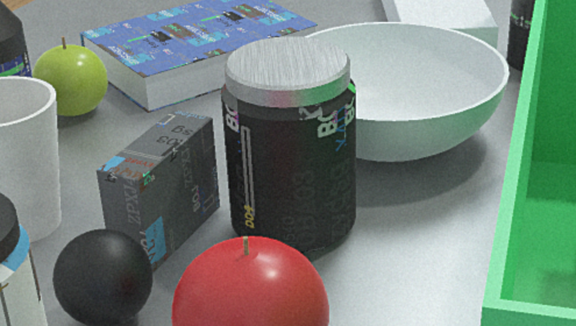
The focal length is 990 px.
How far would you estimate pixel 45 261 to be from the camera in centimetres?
63.8

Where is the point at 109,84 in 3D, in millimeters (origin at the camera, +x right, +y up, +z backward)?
(-154, 68, -866)

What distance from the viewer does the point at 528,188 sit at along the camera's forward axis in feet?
2.259

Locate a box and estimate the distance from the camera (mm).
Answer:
(162, 184), 610 mm

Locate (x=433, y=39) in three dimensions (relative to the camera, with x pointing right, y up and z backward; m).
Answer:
(0.119, 0.101, -0.806)

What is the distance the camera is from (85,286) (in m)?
0.544

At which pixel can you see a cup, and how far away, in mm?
(8, 147), 611 mm

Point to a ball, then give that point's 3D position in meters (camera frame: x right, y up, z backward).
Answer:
(102, 277), at (-0.102, -0.063, -0.544)

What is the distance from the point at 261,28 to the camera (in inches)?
34.66

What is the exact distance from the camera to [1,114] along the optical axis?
670 millimetres

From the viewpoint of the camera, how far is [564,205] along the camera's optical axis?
2.189 ft

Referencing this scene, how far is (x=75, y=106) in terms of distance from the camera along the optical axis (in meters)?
0.793

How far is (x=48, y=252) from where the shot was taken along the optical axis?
25.49 inches

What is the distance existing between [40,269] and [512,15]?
1.507 ft
